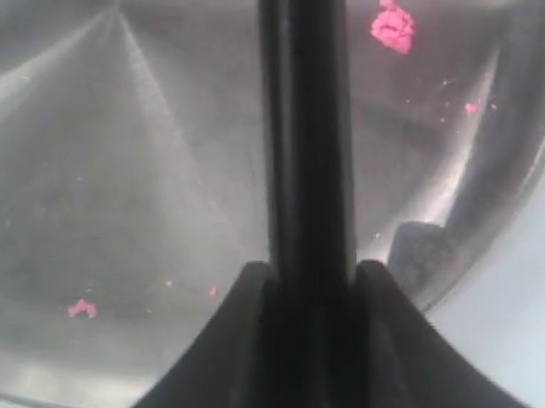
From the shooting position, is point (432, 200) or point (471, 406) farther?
point (432, 200)

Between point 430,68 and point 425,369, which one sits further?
point 430,68

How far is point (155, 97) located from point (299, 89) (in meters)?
0.09

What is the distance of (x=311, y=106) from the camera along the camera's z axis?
0.320 ft

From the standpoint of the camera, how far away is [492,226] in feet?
0.58

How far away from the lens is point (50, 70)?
0.17 m

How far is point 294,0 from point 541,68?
10.0cm

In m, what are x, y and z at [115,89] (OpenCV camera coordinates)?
(-0.045, -0.033, 0.174)

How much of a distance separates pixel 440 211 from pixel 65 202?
11.3 cm

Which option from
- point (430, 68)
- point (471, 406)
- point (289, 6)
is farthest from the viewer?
point (430, 68)

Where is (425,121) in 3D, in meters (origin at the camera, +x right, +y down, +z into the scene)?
(0.045, -0.024, 0.172)

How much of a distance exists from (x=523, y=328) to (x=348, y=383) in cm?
12.7

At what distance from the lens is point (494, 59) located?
0.17 metres

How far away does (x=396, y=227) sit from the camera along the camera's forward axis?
0.591ft

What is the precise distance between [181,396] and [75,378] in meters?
0.13

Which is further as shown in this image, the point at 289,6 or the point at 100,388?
the point at 100,388

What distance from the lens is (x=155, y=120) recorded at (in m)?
0.18

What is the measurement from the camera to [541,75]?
16.5 centimetres

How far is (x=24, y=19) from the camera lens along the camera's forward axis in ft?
0.56

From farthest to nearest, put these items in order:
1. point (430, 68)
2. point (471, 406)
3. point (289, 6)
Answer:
point (430, 68)
point (289, 6)
point (471, 406)

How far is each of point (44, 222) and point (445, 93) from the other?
0.414ft

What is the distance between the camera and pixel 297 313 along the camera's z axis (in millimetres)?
99

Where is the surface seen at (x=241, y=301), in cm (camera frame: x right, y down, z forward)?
(-0.5, 1.6, 10.1)
